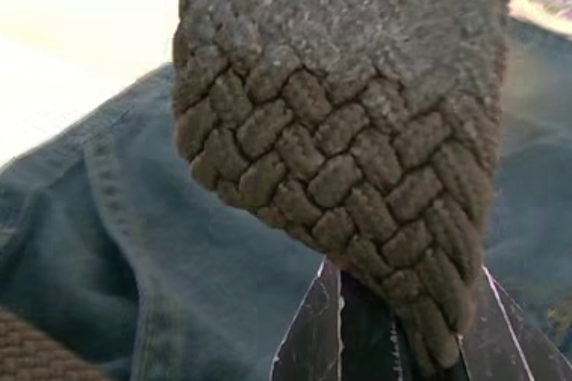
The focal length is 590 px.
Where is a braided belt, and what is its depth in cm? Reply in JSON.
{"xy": [341, 47], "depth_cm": 6.7}
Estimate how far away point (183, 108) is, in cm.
7.2
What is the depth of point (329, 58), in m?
0.067
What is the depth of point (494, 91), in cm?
6.5
